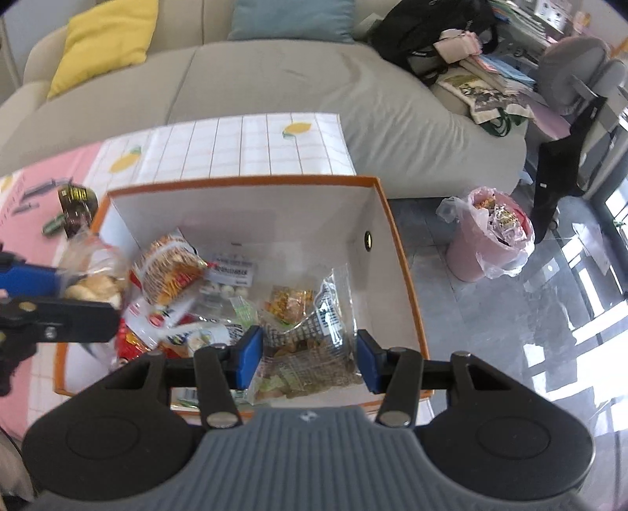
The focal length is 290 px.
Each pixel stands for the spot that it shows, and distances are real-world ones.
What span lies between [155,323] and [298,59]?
2.492ft

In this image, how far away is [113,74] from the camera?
646 mm

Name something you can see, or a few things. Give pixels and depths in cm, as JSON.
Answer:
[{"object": "bag", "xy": [491, 232], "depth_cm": 64.2}, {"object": "grey sofa", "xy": [294, 90], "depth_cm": 58.4}]

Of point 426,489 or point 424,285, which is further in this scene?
point 424,285

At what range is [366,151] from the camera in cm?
65.3

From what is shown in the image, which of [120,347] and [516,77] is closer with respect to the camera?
[120,347]

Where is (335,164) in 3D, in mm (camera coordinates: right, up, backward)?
(42, 165, -463)

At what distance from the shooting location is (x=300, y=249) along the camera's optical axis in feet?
1.193

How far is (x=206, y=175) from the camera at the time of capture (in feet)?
1.403

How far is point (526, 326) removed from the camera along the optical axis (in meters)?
0.771

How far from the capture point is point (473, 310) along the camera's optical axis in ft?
2.599

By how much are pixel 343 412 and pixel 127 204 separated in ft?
1.032

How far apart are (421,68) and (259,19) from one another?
57.1cm

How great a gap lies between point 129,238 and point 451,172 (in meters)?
0.763

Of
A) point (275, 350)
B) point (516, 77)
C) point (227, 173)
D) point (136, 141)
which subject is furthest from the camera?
point (516, 77)

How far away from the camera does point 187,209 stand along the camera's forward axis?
0.294 metres

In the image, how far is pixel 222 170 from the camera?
1.430 ft

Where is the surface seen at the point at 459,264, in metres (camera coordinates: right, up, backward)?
(0.442, 0.003, -0.795)
